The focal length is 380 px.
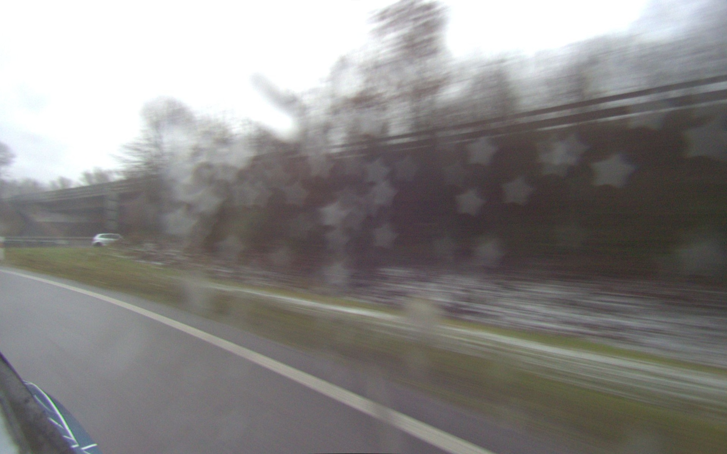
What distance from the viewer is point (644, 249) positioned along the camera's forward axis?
730cm

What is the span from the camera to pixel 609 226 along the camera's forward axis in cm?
888

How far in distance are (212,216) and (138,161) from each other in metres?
8.90

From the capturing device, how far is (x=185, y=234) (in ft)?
67.8

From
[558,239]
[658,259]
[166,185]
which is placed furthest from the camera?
[166,185]

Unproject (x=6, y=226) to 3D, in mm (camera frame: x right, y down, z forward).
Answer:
(-54788, 158, 58884)

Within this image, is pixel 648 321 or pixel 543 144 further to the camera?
pixel 543 144

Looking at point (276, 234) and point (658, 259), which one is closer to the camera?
point (658, 259)

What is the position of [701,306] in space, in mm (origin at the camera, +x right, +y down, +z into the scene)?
(5636, 1290, 6194)

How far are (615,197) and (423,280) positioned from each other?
15.3 ft

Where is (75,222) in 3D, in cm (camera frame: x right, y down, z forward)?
(-4632, -58, 6208)

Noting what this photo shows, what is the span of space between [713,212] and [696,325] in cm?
358

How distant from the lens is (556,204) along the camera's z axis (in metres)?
9.15

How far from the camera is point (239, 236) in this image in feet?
52.8

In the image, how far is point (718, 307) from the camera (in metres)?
6.15

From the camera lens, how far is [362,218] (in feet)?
43.7

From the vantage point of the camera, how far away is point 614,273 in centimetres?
763

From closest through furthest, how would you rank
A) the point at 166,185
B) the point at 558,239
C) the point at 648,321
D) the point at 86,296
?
the point at 648,321
the point at 558,239
the point at 86,296
the point at 166,185

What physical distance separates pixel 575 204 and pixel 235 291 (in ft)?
34.5

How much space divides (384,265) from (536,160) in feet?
16.5

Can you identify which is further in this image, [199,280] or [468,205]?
[199,280]

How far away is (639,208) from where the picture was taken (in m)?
7.76

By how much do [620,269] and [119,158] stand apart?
25611 mm
